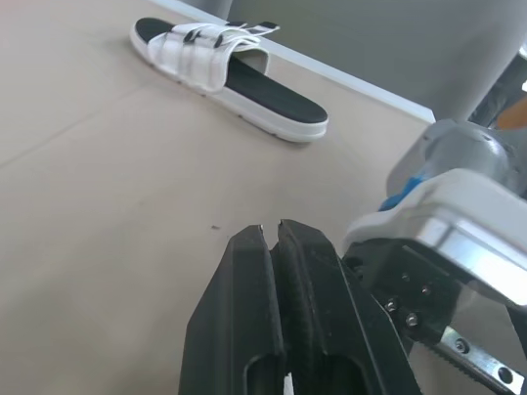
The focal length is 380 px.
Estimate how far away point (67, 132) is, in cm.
31.4
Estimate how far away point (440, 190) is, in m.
0.12
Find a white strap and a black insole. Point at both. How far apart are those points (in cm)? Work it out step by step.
White strap: at (193, 53), depth ≈ 39.9 cm
Black insole: at (244, 80), depth ≈ 41.6 cm
Offset in the image plane ≈ 5.9 cm
Depth offset = 41.6 − 39.9 = 1.7 cm
Distance = √(offset in the image plane² + depth offset²) = √(5.9² + 1.7²) = 6.1 cm
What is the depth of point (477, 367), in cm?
15.2
